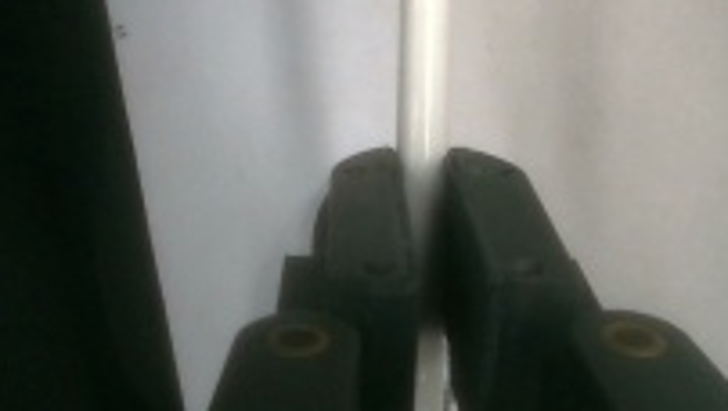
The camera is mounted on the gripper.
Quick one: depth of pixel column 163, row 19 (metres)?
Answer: Roughly 0.162 m from the viewpoint.
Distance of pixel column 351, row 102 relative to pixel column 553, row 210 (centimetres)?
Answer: My estimate is 4.9 cm.
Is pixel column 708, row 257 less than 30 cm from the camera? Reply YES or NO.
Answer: YES
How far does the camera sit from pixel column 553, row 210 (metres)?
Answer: Somewhere near 0.169 m.
